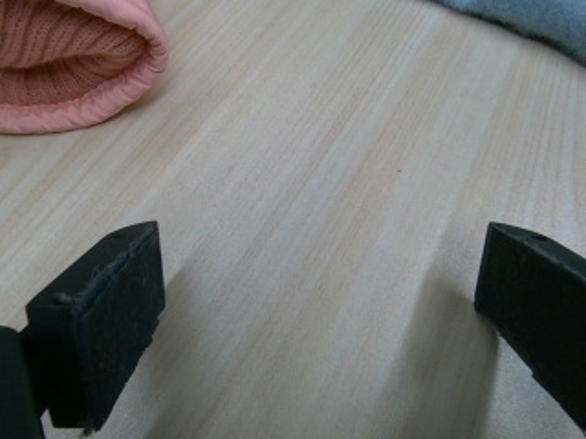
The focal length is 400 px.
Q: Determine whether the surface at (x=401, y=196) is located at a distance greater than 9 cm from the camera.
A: Yep
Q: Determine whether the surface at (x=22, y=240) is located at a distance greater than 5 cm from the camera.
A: Yep
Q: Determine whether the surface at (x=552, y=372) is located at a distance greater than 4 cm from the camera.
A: Yep
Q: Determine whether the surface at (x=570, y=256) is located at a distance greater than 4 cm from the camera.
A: Yep
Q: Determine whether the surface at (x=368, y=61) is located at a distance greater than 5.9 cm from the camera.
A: Yep
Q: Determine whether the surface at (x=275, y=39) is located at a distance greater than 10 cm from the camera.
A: Yep
